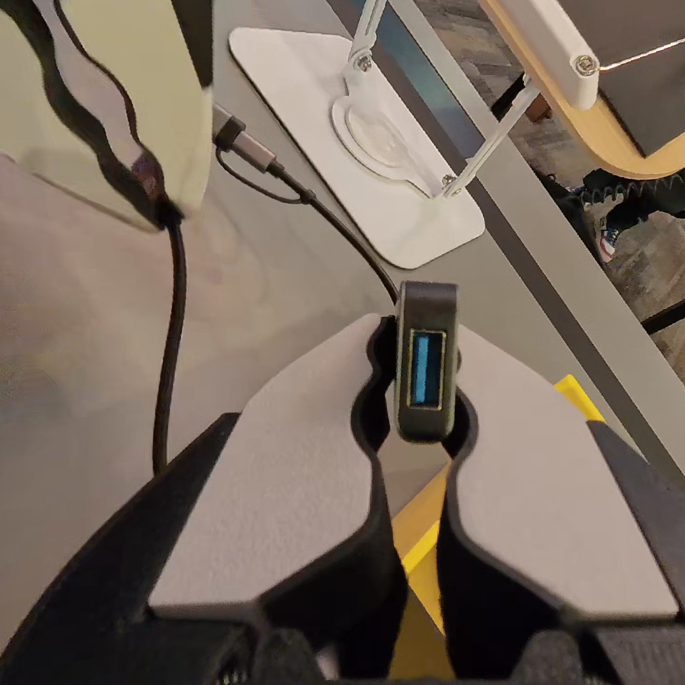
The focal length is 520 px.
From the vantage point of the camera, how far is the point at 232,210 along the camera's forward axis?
1.114ft

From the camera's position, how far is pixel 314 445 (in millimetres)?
87

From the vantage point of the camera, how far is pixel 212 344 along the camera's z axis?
0.287 m

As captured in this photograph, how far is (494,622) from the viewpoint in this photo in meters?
0.067

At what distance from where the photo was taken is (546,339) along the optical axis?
46.2 cm

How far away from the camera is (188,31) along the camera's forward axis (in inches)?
6.17

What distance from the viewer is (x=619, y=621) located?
0.185 feet

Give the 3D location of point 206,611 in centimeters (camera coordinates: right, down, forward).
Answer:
(-1.6, 3.3, 6.4)

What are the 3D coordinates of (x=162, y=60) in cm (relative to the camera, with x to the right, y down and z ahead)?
(-4.8, -7.9, 16.1)

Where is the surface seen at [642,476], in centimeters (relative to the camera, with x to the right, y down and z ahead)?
(4.8, 2.2, 7.5)

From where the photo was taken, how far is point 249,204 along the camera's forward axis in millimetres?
348

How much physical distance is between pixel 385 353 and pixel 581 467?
0.055m

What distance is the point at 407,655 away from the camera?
20.5 cm
